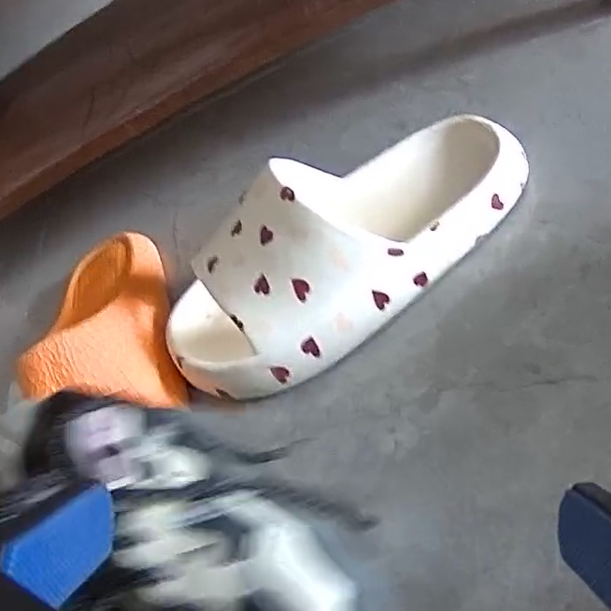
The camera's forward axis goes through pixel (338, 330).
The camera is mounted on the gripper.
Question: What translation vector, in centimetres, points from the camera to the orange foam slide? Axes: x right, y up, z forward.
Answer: (-14.8, -1.5, 42.2)

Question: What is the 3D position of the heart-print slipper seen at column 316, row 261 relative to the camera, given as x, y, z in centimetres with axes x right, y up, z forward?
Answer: (-1.3, 3.2, 37.3)

